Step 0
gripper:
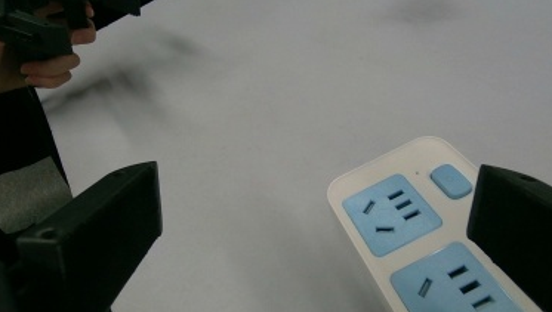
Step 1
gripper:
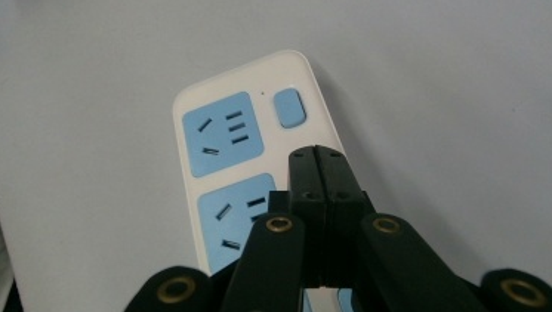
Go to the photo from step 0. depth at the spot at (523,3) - 25.5 centimetres
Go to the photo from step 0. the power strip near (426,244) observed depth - 13.6 centimetres
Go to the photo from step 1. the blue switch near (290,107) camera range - 14.0 centimetres
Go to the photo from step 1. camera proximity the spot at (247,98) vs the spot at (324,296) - the spot at (324,296)
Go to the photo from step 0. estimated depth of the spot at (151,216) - 8.7 centimetres
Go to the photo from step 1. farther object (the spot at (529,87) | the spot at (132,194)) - the spot at (132,194)
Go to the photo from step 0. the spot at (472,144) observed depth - 19.3 centimetres
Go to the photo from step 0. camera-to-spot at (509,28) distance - 24.2 centimetres
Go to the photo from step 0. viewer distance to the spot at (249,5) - 41.6 centimetres
